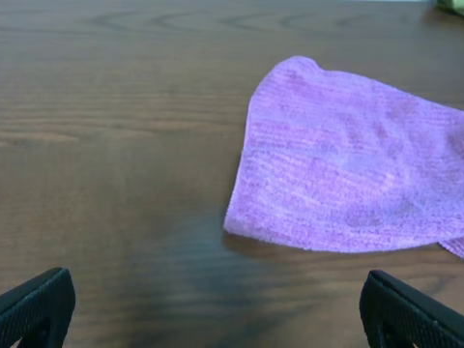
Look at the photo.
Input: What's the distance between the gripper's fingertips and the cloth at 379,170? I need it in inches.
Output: 10.3 inches
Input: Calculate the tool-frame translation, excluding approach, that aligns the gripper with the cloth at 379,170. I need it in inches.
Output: right by 6.2 inches, down by 2.2 inches
